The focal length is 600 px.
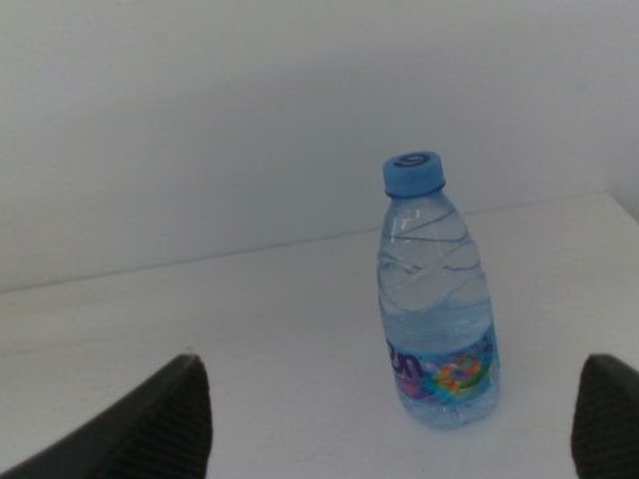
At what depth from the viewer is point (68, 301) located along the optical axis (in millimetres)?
666

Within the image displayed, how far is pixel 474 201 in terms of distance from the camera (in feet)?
2.095

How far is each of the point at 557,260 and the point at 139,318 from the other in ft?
1.280

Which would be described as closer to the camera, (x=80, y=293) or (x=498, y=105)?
(x=498, y=105)

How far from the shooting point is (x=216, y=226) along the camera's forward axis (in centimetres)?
67.8

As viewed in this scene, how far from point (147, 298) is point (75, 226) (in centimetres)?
13.7

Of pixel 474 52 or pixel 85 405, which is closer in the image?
pixel 85 405

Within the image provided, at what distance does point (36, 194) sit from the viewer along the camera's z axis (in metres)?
0.680

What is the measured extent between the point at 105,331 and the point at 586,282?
429 mm

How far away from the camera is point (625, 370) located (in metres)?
0.103

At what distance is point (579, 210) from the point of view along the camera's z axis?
0.591 meters

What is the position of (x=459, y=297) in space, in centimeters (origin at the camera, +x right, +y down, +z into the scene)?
(7.8, 3.2, 32.9)

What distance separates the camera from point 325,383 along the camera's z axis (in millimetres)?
432

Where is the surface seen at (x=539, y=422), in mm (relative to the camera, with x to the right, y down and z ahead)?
(132, 109, 353)

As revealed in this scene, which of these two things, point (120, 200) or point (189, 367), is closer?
point (189, 367)

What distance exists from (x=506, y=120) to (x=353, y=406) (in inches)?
13.52

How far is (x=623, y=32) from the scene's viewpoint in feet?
1.795

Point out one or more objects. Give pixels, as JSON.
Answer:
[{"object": "water bottle", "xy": [437, 300]}]
